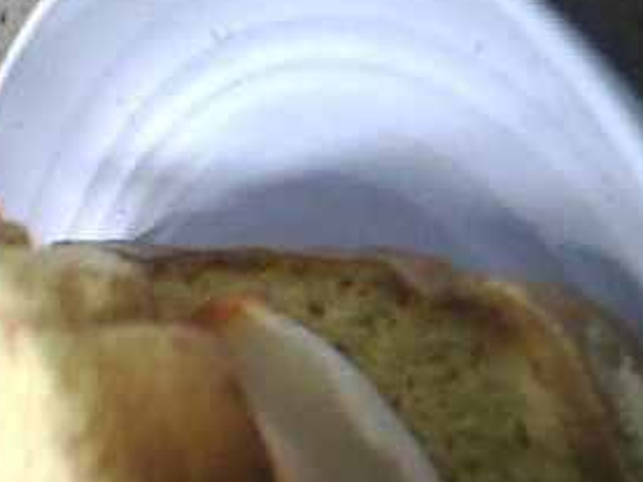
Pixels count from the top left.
Input: Depth-wise, which is further back, point (196, 264) or point (33, 203)?
Output: Point (33, 203) is more distant.
Input: How far from the camera would you say point (43, 131) is in mm?
Output: 229 millimeters.
Input: Tell me the distance from the viewpoint to point (87, 57). Measure in mm.
Output: Around 213 millimeters.
Input: So how far away from us is point (52, 173) in this picture in mm?
Output: It's 235 millimeters away.
